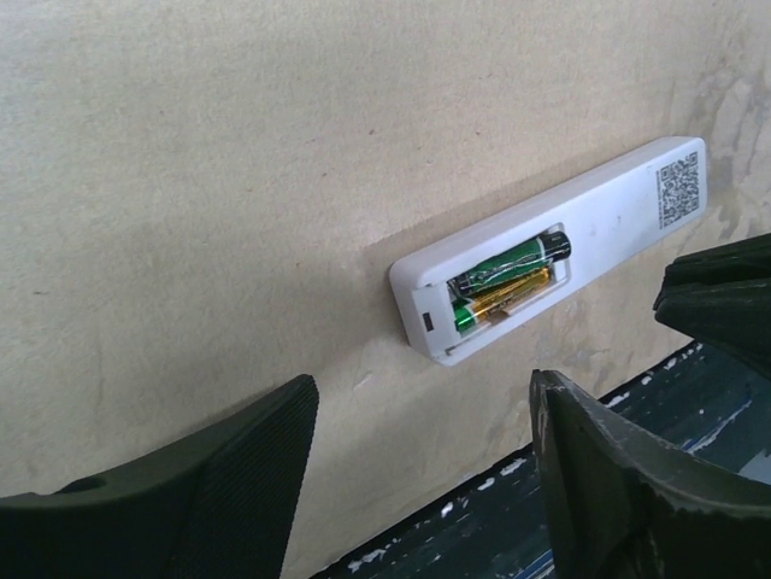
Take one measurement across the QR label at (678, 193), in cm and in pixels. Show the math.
Physical size: about 2.5 cm
Edges: (677, 161), (679, 220)
Size in the image = sqrt((679 - 677)^2 + (220 - 161)^2) = 59 px
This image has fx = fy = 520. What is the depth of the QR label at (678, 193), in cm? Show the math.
Depth = focal length * physical size / size in the image = 520 * 2.5 / 59 = 22.0 cm
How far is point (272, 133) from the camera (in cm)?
14.1
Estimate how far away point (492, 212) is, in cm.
19.0
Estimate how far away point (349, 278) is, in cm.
16.4
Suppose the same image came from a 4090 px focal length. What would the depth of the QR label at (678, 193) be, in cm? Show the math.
Depth = focal length * physical size / size in the image = 4090 * 2.5 / 59 = 173.3 cm
